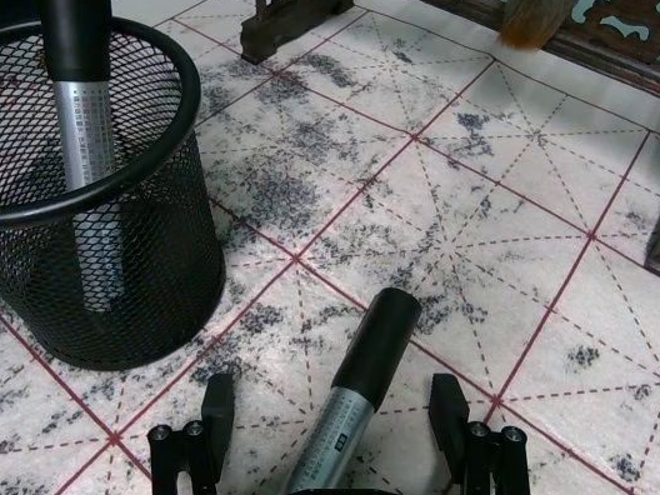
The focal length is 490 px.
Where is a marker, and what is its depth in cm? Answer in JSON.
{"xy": [353, 403], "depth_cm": 16.8}
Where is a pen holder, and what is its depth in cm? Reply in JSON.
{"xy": [151, 273], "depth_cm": 15.8}
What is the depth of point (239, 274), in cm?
21.5
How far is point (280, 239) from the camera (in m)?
0.226
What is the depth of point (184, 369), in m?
0.189
